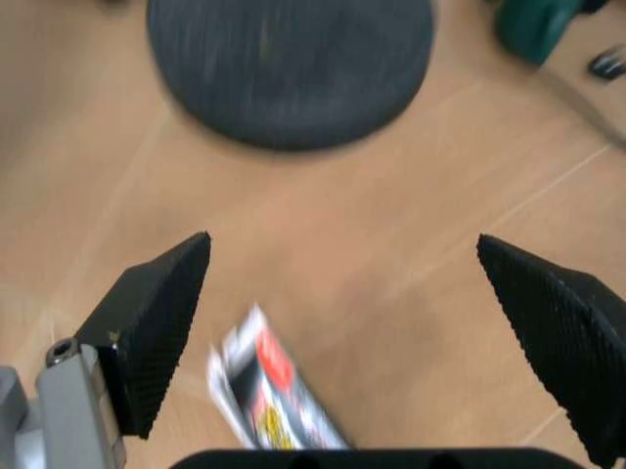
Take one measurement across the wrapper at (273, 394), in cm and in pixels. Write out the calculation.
True size ≈ 7.5 cm
Opposite edges: (229, 423), (300, 377)
Apparent size = sqrt((300 - 229)^2 + (423 - 377)^2) = 85 px
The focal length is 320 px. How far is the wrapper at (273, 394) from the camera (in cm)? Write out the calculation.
Depth = focal length * true size / apparent size = 320 * 7.5 / 85 = 28.2 cm
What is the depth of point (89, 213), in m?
0.37
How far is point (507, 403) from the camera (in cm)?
30.5
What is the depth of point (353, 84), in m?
0.39
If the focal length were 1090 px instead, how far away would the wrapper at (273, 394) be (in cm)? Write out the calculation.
Depth = focal length * true size / apparent size = 1090 * 7.5 / 85 = 96.2 cm
